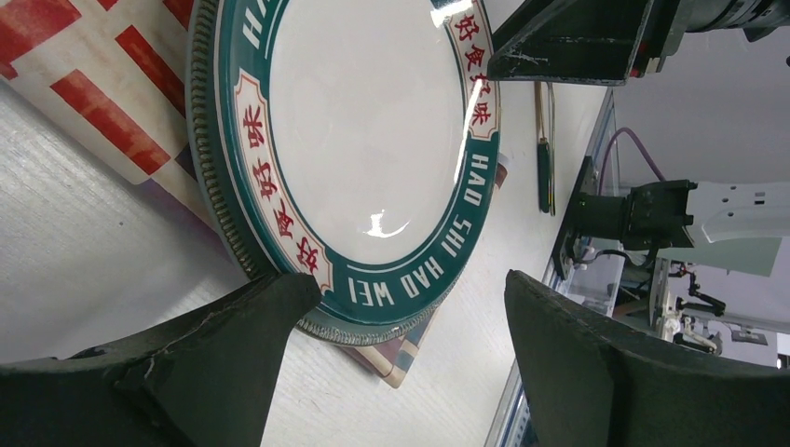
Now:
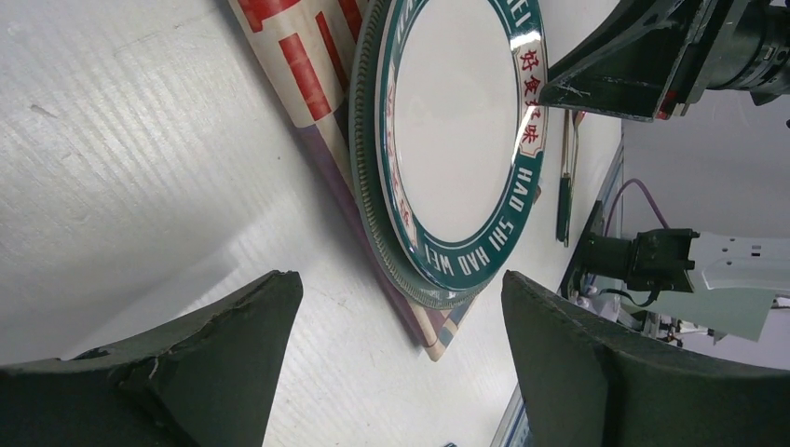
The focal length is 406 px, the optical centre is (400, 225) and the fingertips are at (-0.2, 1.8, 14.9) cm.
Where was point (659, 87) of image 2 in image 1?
[628, 41]
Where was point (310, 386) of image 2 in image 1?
out of view
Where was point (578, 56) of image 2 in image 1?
[525, 15]
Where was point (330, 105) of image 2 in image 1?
[167, 151]
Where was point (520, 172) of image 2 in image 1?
[474, 160]
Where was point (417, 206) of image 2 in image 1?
[332, 235]
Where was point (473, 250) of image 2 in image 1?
[421, 263]
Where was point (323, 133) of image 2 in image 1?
[168, 187]
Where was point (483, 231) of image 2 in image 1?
[434, 237]
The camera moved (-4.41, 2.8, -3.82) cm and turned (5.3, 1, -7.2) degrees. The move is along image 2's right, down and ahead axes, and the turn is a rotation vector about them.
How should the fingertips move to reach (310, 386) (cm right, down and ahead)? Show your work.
Match in image 1: out of view, so can't triangulate
Depth by eye ≈ 20.0 cm
Right of the camera = (x − centre x) × depth / focal length = (310 − 400) × 20.0 / 406 = -4.4 cm
Down from the camera = (y − centre y) × depth / focal length = (386 − 225) × 20.0 / 406 = 7.9 cm
Offset = (right, down, depth) − fingertips = (-4.4, 7.9, 20.0) − (-0.2, 1.8, 14.9) = (-4.2, 6.1, 5.1) cm
Would closing now pinch that exact spot? no
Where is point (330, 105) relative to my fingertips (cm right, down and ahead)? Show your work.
Match in image 1: (167, 151)
Lens distortion: small
Corrected for the turn = (167, 151) rotated by (-5.3, -1, 7.2) degrees = (170, 160)
Parallax in x = 170 − 330 = -160 px
Pixels from centre = 170 − 400 = -230 px
Depth = (focal length × move right − pixels from centre × move ahead) / parallax = (406 × (-4.41) − (-230) × (-3.82)) / (-160) = (-1790.46 − 878.6) / (-160) = -2669.06 / (-160) = 16.7 cm
Right of the camera = (x − centre x) × depth / focal length = (330 − 400) × 16.7 / 406 = -2.9 cm
Down from the camera = (y − centre y) × depth / focal length = (105 − 225) × 16.7 / 406 = -4.9 cm
Offset = (right, down, depth) − fingertips = (-2.9, -4.9, 16.7) − (-0.2, 1.8, 14.9) = (-2.7, -6.7, 1.8) cm
Would closing now pinch that exact spot? no
